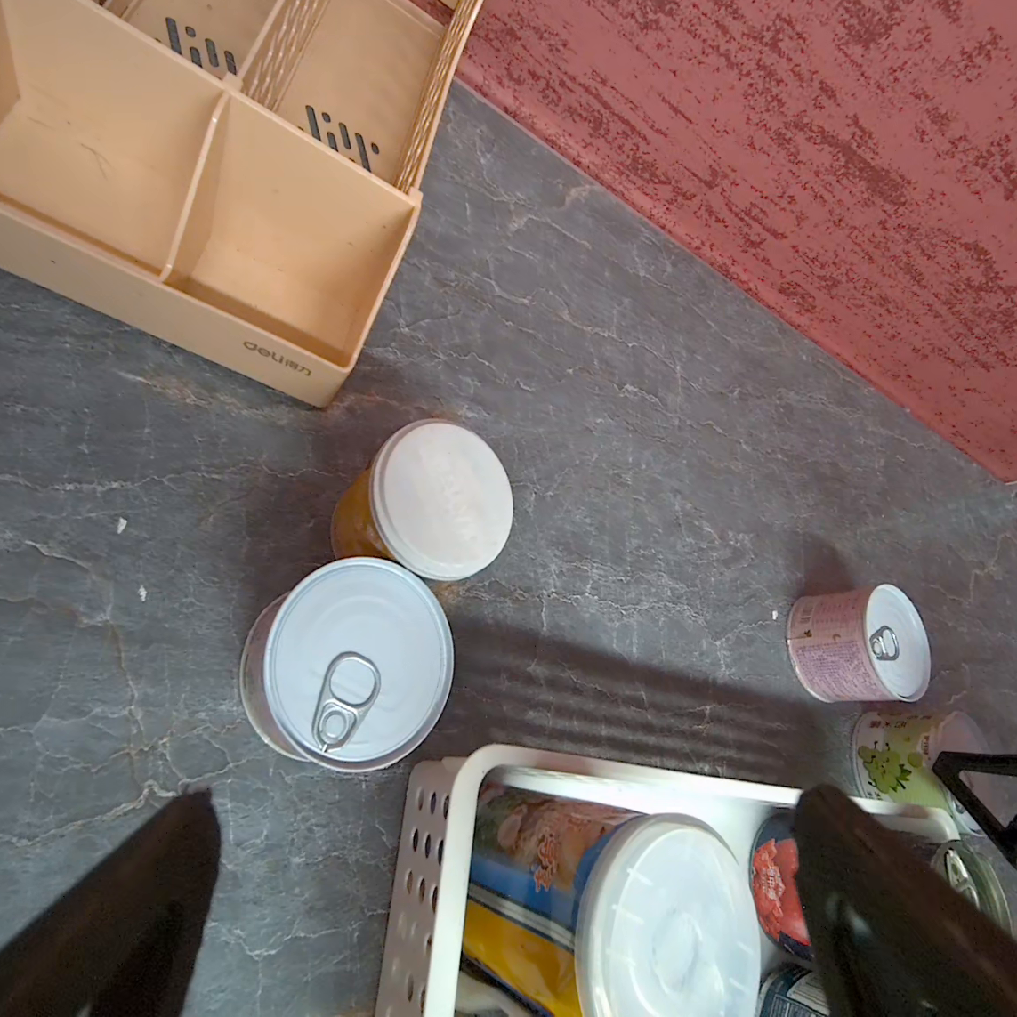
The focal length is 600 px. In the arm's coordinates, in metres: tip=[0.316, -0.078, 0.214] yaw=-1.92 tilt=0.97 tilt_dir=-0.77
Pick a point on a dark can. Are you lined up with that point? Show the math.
Dark can: at (770, 875)
Going straight down, the gripper lands at: (262, 765)
Error right in the image ≈ 0.296 m
Error up in the image ≈ -0.062 m
Image right, in the arm's axes = (cos(yaw), sin(yaw)) = (cos(-1.92), sin(-1.92)) = (-0.342, -0.940)
Image up, in the arm's axes = (-sin(yaw), cos(yaw)) = (0.940, -0.342)
Move = error right × image right + error up × image up = 0.296 × (-0.342, -0.940) + (-0.062) × (0.940, -0.342) = (-0.160, -0.257) m
Goal = tip + move = (0.316, -0.078) + (-0.160, -0.257) = (0.156, -0.335) m
Length of the move = √((-0.160)² + (-0.257)²) = 0.303 m
Lined up (within 0.02 m)? 0.303 ≥ 0.02, so no
